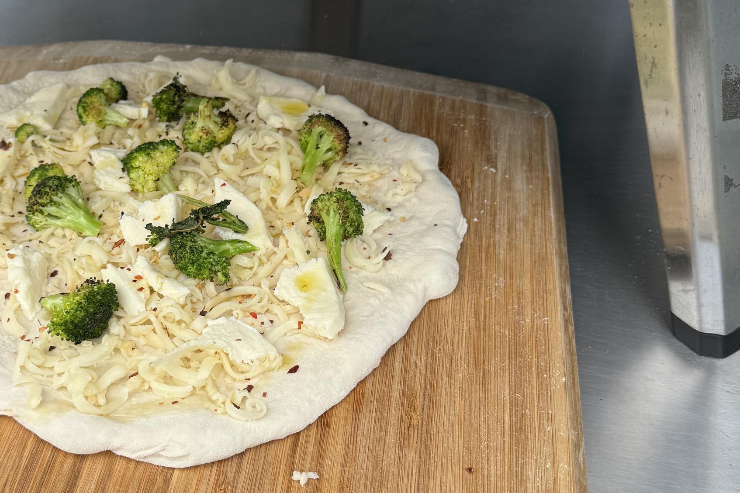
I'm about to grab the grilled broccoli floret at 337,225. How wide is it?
0.025 metres
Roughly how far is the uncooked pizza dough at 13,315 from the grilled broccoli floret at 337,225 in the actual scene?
0.151 metres
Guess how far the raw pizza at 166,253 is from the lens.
0.674 metres
